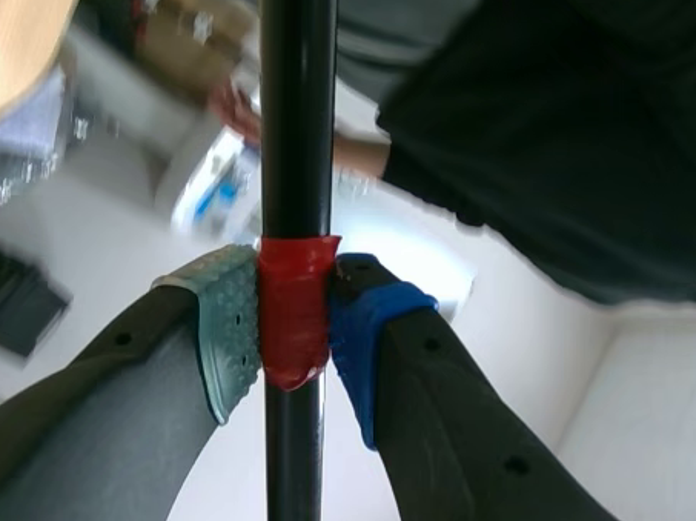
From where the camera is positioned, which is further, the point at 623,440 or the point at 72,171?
the point at 623,440

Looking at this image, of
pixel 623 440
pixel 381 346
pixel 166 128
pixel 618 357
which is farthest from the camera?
pixel 618 357

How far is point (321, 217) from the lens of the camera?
0.116 m

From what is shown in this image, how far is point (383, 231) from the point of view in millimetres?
2595

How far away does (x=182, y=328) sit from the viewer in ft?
0.307

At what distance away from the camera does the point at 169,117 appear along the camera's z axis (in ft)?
6.723

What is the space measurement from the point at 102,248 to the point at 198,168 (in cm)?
53.8

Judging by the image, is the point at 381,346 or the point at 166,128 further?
the point at 166,128

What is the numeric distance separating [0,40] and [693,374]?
254.8 centimetres

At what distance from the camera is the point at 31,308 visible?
1950 mm

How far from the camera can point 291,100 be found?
10.5 centimetres

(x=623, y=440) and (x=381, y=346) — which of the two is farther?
(x=623, y=440)

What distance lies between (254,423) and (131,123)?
1208mm

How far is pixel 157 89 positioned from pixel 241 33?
16.37 inches

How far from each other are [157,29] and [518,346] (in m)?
1.983

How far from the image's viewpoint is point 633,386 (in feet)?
8.287

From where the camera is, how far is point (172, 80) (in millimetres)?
2175

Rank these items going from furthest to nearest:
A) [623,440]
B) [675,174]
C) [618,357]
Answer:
[618,357] > [623,440] > [675,174]

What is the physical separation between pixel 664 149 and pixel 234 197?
1.940 metres

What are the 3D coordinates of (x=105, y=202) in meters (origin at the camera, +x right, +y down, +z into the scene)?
(-0.892, -0.214, 2.206)

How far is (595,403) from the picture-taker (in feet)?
8.744

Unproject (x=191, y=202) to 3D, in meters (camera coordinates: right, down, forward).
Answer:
(-0.549, -0.205, 2.110)

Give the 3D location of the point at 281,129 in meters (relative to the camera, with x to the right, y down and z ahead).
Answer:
(-0.012, -0.023, 0.107)
